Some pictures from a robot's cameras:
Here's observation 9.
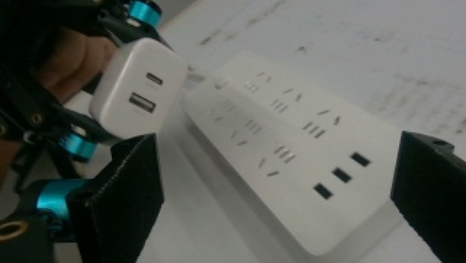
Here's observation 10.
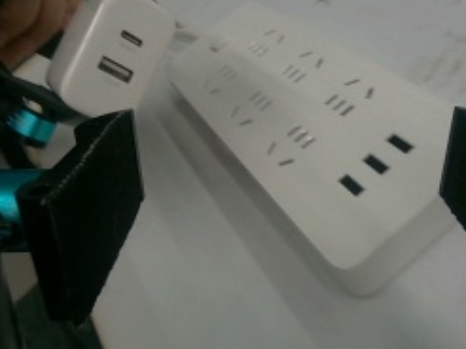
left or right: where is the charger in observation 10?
left

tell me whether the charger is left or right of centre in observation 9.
left

